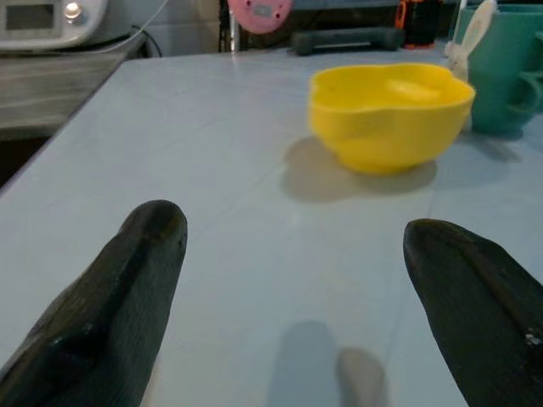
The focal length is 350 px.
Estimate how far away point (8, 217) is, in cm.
20.4
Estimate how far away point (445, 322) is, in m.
0.081
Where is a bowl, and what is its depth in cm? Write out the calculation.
Location: (385, 114)
Edges: (309, 118), (467, 118)
Size in pixels = 467 - 309 = 158 px
Physical size ≈ 9.6 cm
Distance from the camera = focal length * physical size / size in pixels = 350 * 9.6 / 158 = 21.3 cm
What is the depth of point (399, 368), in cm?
12.4
